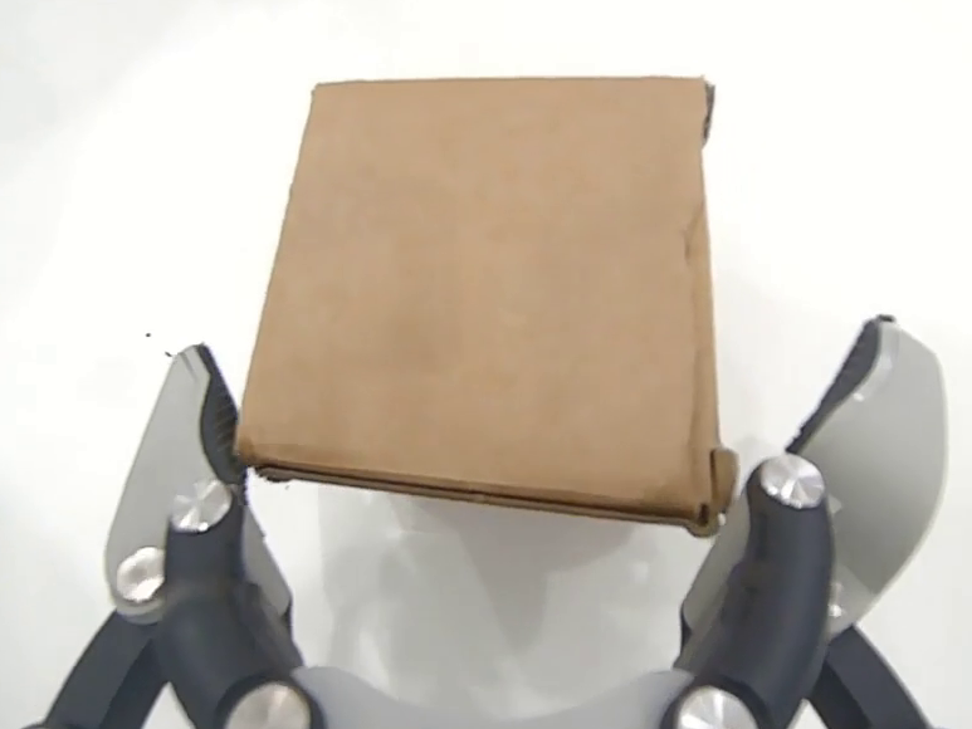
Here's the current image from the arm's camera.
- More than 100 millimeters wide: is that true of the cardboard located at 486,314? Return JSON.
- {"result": false}
